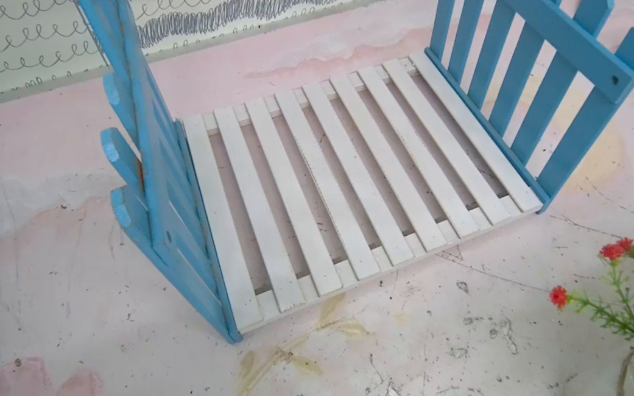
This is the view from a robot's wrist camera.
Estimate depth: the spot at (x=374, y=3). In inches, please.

21.8 in

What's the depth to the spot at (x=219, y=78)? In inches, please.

18.2 in

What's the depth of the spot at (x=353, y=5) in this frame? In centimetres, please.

56.3 cm

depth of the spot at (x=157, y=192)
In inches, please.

8.0 in

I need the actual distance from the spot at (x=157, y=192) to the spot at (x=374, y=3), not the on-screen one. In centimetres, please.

45.3 cm

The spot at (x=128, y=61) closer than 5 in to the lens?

Nope

